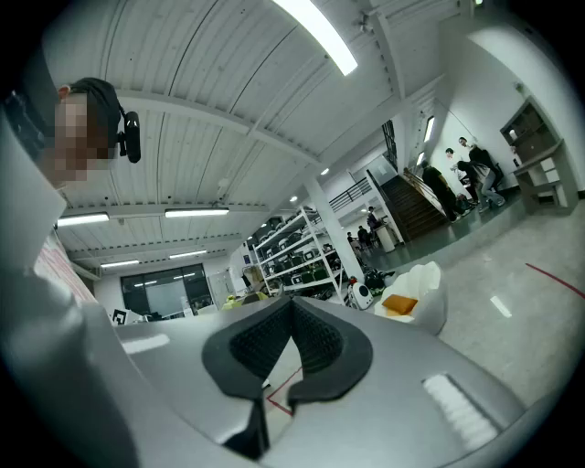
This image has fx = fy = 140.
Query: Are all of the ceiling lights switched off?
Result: No, several of the ceiling lights are on.
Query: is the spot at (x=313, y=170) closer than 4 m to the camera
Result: Yep
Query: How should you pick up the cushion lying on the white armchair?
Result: Grip it gently by an edge or corner and lift it clear of the chair.
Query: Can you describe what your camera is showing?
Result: A fisheye view of a large indoor workspace with a dark gripper in front, a person close by on the left, storage shelves, a white armchair with an orange cushion, a staircase, and groups of people in the background.
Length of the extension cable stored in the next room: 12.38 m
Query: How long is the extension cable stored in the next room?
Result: 12.38 m
